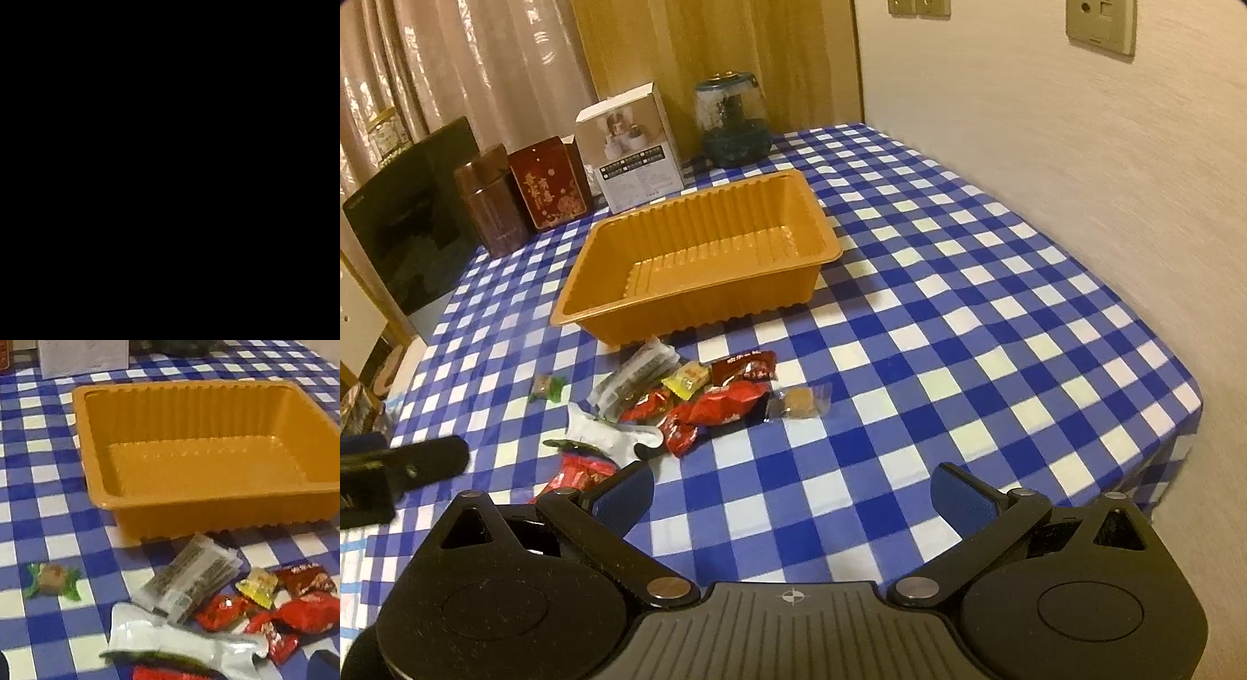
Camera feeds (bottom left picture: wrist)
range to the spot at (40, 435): 52 cm
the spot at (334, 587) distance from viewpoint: 37 cm
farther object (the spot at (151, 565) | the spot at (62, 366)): the spot at (62, 366)
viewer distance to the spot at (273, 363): 76 cm
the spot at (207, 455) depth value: 51 cm
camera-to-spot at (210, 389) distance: 52 cm
